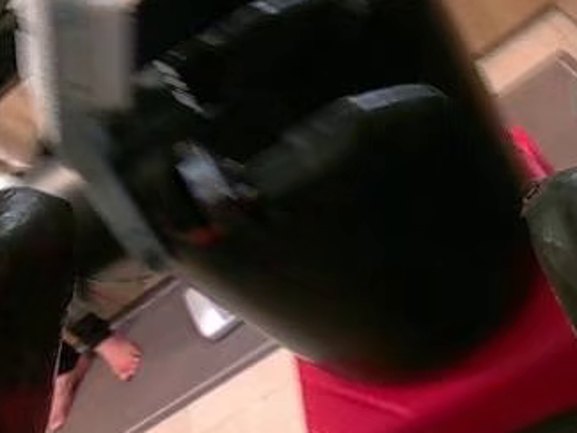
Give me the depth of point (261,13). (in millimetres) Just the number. 251
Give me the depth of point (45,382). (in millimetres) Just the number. 81
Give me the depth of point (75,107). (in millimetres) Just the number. 204
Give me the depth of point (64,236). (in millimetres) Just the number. 93
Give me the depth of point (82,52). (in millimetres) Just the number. 198
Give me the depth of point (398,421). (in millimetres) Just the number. 478
